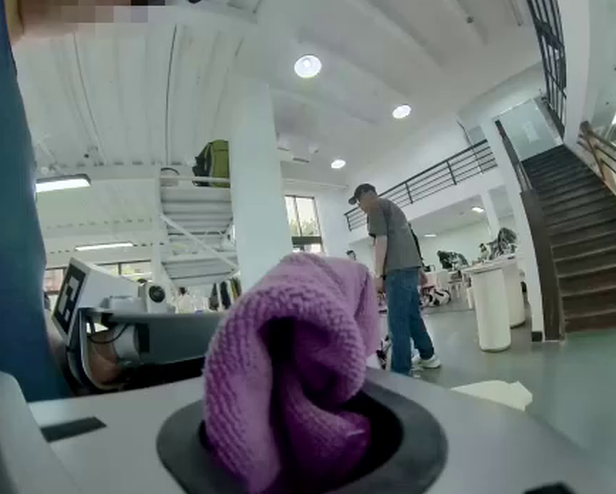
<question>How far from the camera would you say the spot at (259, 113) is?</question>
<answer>about 1.24 meters</answer>
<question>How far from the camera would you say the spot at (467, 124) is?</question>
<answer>about 5.33 meters</answer>
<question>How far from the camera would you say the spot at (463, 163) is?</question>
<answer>about 5.06 meters</answer>
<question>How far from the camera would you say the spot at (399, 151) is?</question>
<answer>about 6.67 meters</answer>
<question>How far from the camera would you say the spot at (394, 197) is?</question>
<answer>about 6.89 meters</answer>
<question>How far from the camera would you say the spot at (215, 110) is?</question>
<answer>about 1.76 meters</answer>
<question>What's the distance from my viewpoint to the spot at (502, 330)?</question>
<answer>about 1.37 meters</answer>
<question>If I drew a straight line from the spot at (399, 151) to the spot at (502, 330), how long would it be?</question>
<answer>about 6.76 meters</answer>
